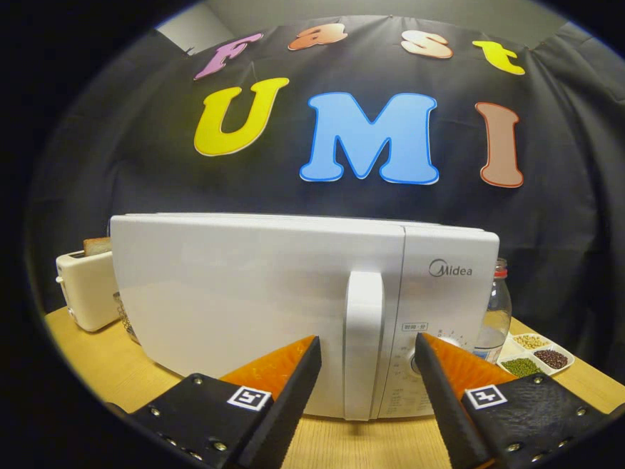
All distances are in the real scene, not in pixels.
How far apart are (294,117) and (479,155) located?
1.585ft

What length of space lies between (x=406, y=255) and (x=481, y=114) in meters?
0.608

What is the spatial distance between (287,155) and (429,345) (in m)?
0.546

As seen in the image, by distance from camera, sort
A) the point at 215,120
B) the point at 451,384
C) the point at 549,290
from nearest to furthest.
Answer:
the point at 451,384
the point at 549,290
the point at 215,120

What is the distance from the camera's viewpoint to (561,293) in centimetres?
34.5

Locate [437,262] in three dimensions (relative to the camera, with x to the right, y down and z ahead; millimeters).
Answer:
(77, 20, 130)

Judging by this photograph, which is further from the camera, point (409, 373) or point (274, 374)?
point (409, 373)

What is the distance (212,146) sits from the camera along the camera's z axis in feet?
1.970

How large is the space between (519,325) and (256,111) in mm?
893

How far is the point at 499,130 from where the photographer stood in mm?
412

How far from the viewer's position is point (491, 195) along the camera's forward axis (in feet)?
1.431

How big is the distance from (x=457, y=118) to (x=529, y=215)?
1.142 feet

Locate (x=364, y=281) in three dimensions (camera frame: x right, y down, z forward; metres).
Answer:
(0.030, 0.032, 0.132)

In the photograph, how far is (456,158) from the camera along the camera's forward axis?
0.448m

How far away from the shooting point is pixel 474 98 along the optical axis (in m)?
0.422

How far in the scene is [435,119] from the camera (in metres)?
0.453

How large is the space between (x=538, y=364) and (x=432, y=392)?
308 millimetres

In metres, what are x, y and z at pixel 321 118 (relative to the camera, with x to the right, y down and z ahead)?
(0.004, -0.334, 0.522)

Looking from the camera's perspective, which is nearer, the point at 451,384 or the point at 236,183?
the point at 451,384

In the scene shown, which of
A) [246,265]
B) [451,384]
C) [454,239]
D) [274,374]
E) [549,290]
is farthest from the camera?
[549,290]

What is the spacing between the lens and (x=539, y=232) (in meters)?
0.395

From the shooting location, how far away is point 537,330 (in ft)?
1.236

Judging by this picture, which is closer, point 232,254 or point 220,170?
point 232,254
